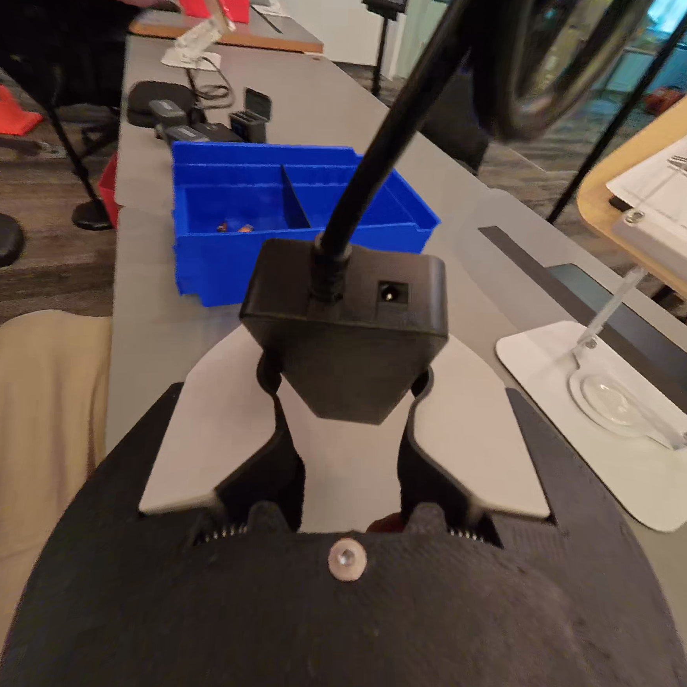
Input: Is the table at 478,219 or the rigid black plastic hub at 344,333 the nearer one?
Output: The rigid black plastic hub
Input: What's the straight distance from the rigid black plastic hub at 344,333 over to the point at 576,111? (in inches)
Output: 247.8 inches
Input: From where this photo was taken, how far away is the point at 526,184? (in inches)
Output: 102.4 inches
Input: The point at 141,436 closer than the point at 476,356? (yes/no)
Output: Yes
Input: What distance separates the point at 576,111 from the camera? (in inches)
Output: 172.2 inches
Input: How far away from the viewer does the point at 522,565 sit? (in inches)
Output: 1.9 inches
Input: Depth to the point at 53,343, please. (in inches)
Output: 12.1 inches
